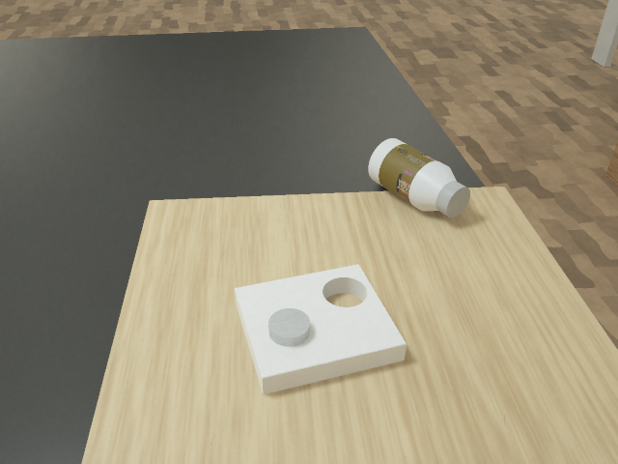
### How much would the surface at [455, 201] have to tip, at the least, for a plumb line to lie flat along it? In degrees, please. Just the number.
1

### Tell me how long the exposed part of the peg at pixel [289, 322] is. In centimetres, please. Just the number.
0.8

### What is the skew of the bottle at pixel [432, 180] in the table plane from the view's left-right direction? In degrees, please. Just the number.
54

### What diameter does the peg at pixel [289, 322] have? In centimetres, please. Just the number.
2.8

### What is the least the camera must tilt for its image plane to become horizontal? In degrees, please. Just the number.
54

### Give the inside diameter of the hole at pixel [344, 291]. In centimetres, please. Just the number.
3.3

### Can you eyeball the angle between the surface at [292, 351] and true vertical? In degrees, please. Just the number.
88

